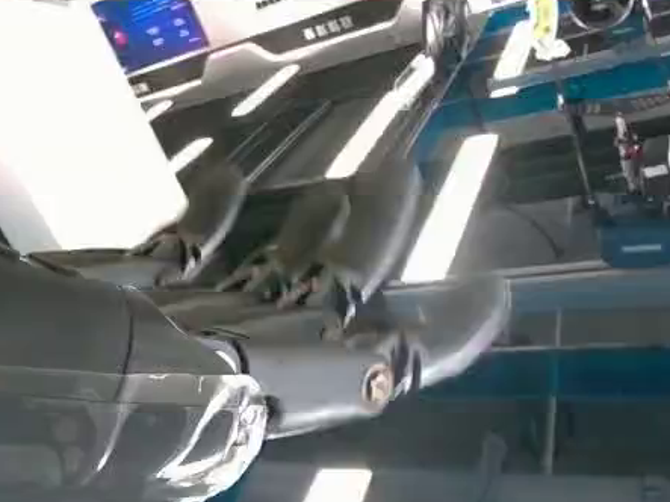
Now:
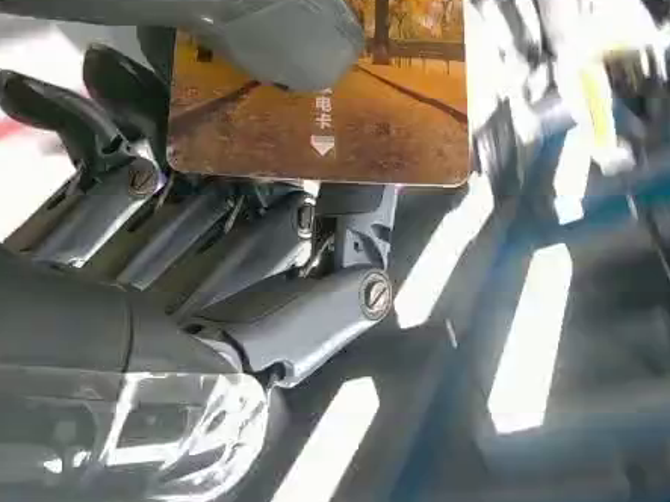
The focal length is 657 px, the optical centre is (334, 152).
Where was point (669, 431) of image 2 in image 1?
[554, 300]
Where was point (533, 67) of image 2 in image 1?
out of view
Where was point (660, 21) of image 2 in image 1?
out of view
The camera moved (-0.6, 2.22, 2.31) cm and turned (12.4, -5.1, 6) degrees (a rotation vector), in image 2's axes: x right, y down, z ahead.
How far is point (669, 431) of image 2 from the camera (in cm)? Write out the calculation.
In image 1: (554, 300)
Lens distortion: small
Corrected for the turn = (554, 300) rotated by (-12.4, 5.1, -6) degrees = (665, 438)
Disparity in y = 438 - 431 = 7 px, too small to triangulate
Estimated depth ≈ 216.7 cm
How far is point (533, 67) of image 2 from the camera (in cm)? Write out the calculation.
In image 1: out of view, so can't triangulate
Estimated depth ≈ 203.6 cm
